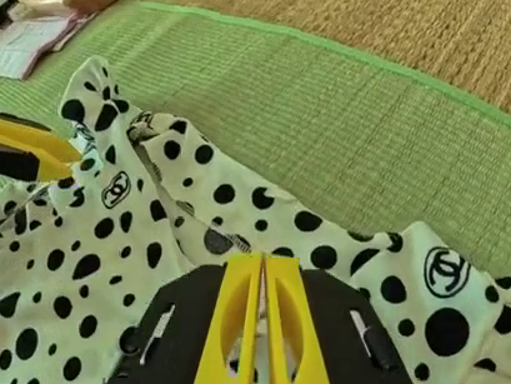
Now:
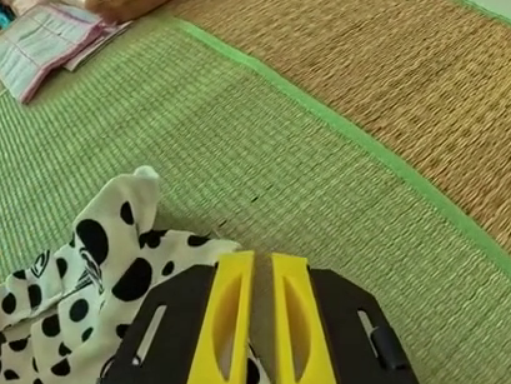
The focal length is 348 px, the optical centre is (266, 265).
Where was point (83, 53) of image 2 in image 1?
[64, 37]
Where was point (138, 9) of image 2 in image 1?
[102, 2]
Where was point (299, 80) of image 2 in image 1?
[222, 11]
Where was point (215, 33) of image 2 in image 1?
[161, 1]
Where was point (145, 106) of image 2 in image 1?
[120, 51]
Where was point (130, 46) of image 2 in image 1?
[100, 25]
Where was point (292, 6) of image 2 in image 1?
out of view
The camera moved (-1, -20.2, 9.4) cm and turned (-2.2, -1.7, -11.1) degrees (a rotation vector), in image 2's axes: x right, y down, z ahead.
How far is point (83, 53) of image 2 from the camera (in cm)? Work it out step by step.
Same point in image 1: (64, 37)
Lens distortion: too large to triangulate
Estimated depth ≈ 39.7 cm
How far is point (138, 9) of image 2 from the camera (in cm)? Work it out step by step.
Same point in image 1: (102, 2)
Lens distortion: too large to triangulate
Estimated depth ≈ 40.0 cm
